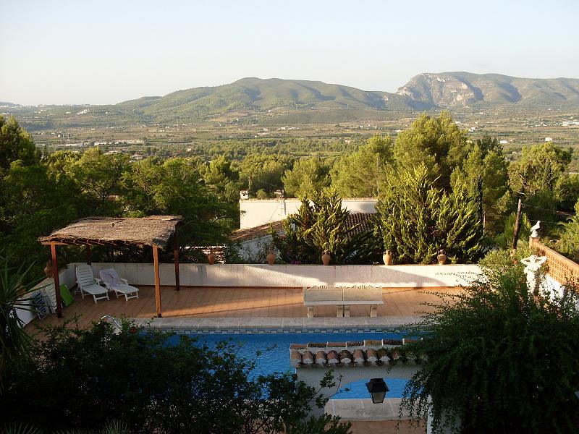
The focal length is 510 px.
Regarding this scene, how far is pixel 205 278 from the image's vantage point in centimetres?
1098

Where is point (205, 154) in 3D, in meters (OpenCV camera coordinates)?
(-12.12, -9.00, 73.88)

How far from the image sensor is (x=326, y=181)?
114 feet

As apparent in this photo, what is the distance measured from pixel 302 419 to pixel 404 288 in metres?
6.40

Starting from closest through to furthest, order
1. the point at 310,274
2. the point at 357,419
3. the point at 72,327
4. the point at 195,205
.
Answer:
1. the point at 357,419
2. the point at 72,327
3. the point at 310,274
4. the point at 195,205

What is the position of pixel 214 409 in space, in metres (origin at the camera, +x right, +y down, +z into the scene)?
(-0.70, 1.81, 4.83)

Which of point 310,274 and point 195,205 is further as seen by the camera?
point 195,205

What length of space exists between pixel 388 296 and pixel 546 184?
18.6 meters

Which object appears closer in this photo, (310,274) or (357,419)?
(357,419)

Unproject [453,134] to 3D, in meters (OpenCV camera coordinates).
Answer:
(7.44, -3.73, 23.33)

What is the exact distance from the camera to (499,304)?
541cm

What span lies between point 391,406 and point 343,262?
4.99 m

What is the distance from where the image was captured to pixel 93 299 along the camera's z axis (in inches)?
409

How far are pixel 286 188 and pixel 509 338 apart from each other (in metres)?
33.0

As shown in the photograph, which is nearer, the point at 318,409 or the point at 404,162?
the point at 318,409

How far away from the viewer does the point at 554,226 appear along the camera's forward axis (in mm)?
21281

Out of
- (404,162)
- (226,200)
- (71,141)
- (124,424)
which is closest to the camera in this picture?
(124,424)

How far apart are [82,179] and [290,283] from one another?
5.91 m

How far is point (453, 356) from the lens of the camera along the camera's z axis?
16.2 ft

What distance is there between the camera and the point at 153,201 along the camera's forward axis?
42.8 ft

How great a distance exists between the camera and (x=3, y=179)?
40.1 ft

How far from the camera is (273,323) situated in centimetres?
895

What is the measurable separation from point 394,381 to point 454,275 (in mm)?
3901
